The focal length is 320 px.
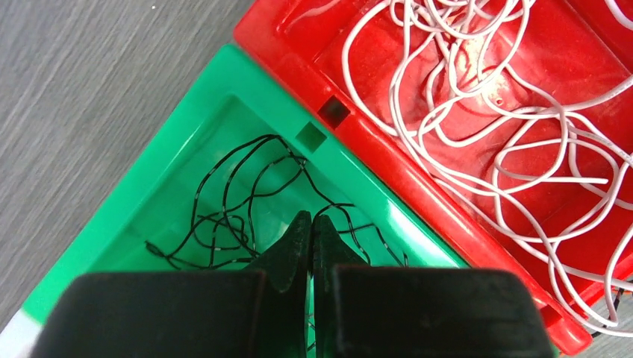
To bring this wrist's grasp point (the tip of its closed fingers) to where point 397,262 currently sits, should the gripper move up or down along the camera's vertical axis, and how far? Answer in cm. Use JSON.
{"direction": "down", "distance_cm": 2.7}

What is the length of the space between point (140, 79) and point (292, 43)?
0.120 meters

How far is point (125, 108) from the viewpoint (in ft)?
0.568

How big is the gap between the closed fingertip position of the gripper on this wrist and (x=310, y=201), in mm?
27

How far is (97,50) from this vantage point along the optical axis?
0.167 m

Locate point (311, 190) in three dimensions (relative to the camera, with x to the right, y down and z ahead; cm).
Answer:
(-0.2, 0.5, 17.3)

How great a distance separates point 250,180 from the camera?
0.173m

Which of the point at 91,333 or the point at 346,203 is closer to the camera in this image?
the point at 91,333

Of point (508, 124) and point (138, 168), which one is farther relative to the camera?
point (508, 124)

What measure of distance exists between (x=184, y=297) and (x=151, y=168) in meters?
0.076

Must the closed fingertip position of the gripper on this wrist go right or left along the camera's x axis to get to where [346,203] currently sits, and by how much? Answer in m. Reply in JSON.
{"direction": "right", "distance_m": 0.019}

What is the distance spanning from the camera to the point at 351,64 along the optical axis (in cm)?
15.5

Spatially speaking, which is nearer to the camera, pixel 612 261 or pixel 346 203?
pixel 612 261

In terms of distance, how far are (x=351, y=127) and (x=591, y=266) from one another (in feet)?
0.409

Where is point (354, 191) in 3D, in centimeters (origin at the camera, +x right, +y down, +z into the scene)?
(1.1, 0.3, 9.4)

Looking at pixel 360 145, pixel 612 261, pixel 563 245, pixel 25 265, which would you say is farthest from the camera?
pixel 25 265

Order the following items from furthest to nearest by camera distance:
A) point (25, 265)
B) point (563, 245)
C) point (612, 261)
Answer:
point (25, 265) → point (563, 245) → point (612, 261)

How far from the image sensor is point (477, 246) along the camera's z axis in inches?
3.70

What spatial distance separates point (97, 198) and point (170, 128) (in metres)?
0.130

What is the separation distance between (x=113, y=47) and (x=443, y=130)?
173 millimetres

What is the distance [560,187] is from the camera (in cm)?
15.9

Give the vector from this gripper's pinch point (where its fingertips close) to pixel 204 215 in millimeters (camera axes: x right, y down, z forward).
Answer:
(-60, 1, 31)

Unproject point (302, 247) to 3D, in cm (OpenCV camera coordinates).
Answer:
(-0.4, 2.1, 10.2)

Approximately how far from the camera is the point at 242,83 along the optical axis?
89 mm

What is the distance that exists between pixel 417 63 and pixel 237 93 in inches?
3.85

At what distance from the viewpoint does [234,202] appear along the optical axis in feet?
0.581

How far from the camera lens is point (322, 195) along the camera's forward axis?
172mm
